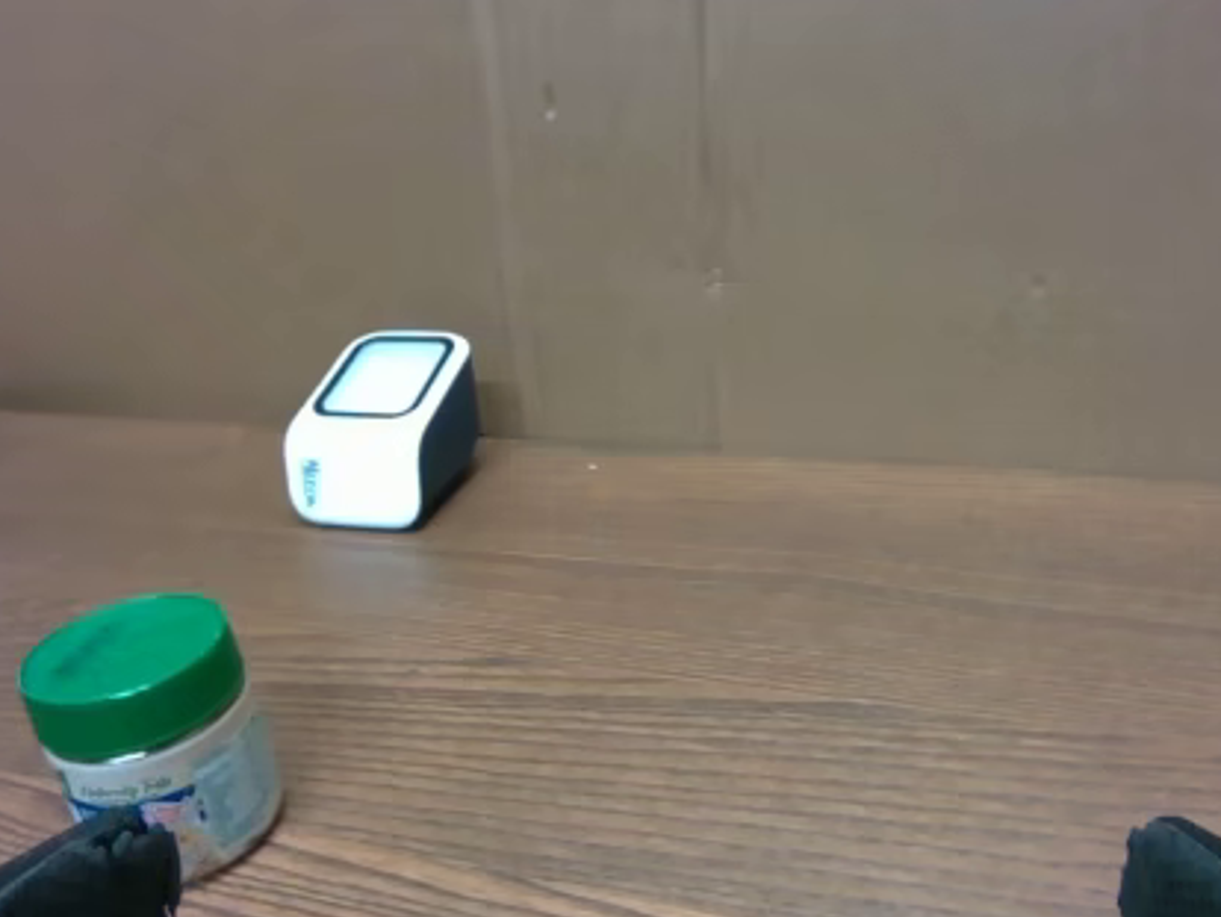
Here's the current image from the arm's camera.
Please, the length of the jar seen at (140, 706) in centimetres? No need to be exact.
10 cm

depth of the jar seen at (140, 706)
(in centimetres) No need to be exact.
30 cm

